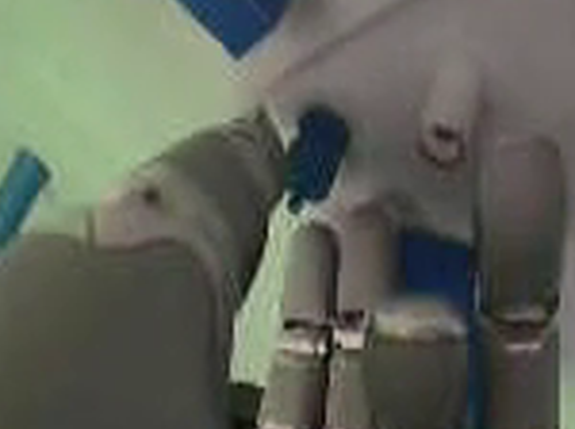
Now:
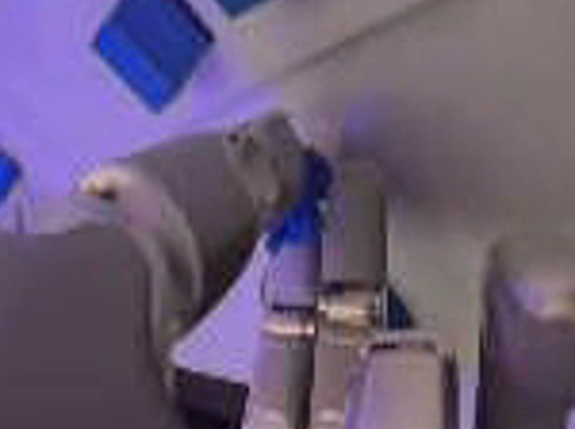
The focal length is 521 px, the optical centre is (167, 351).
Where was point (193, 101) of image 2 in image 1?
[287, 43]
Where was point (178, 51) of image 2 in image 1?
out of view
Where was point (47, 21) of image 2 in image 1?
out of view
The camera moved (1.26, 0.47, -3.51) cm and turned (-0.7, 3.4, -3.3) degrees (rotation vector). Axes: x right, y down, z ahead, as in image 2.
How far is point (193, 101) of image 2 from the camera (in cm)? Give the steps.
Match in image 1: (287, 43)
Lens distortion: too large to triangulate
Depth ≈ 13.6 cm
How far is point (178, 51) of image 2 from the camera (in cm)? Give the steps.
Match in image 1: out of view, so can't triangulate
Depth ≈ 10.7 cm
